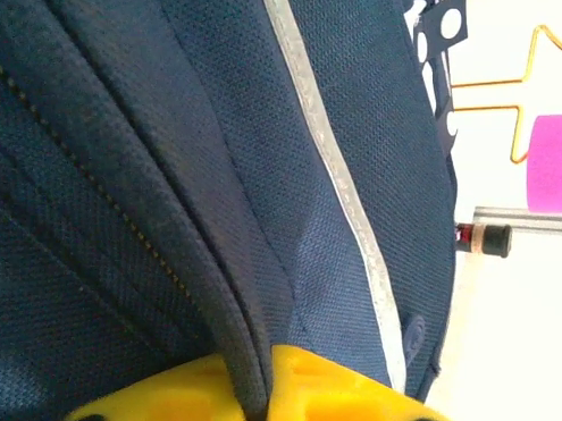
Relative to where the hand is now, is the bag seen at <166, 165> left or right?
left
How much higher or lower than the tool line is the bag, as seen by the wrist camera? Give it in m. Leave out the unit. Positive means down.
-0.050
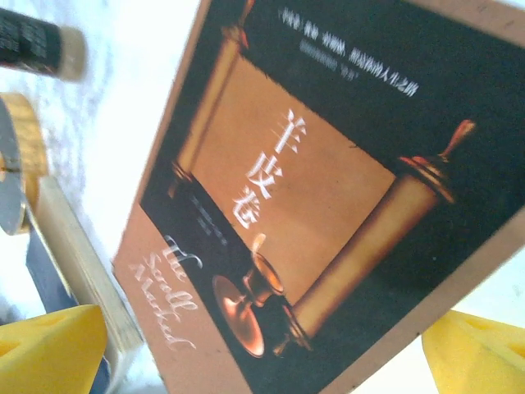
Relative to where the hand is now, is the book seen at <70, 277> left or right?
left
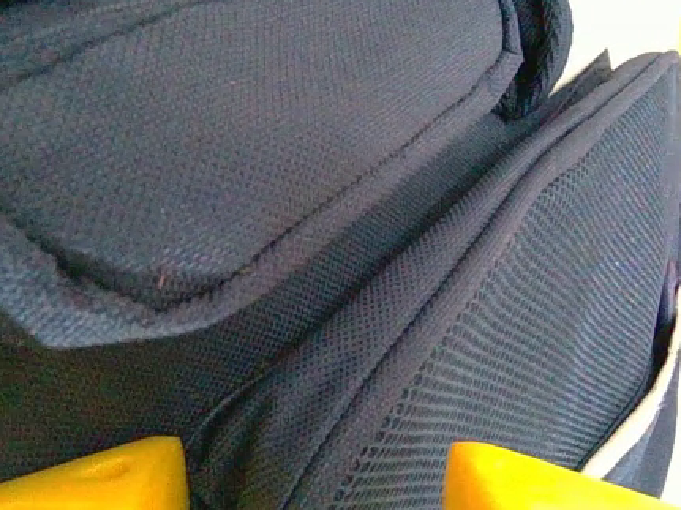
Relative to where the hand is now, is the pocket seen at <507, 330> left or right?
right
